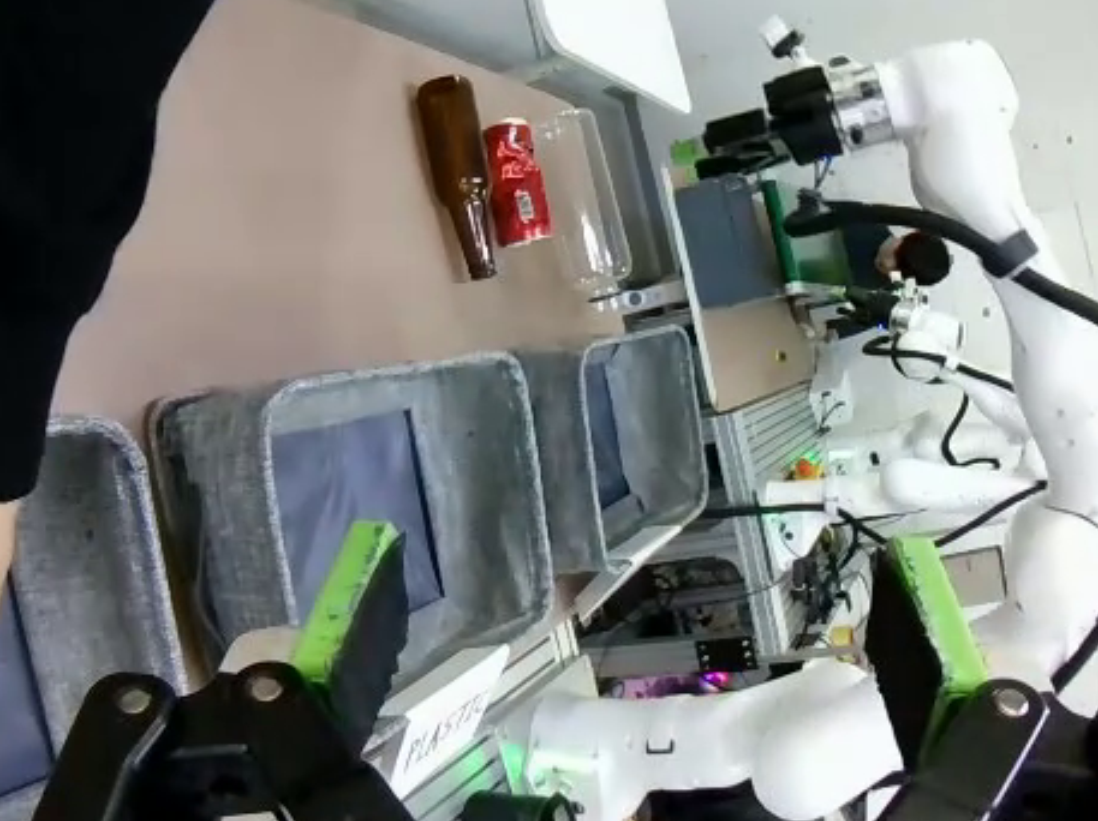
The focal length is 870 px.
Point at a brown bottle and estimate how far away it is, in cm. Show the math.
Location: (448, 106)
Opposite edges: (440, 77), (483, 277)
Size in pixels = √((483 - 440)² + (277 - 77)²) = 205 px
Physical size ≈ 19.6 cm
Distance = focal length · physical size / size in pixels = 870 · 19.6 / 205 = 83.2 cm
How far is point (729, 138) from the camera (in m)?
0.81
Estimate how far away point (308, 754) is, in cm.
8.8
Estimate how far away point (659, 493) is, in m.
1.03
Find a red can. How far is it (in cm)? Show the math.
Location: (522, 219)
Opposite edges: (502, 120), (526, 243)
Size in pixels = √((526 - 502)² + (243 - 120)²) = 125 px
Physical size ≈ 13.2 cm
Distance = focal length · physical size / size in pixels = 870 · 13.2 / 125 = 91.9 cm
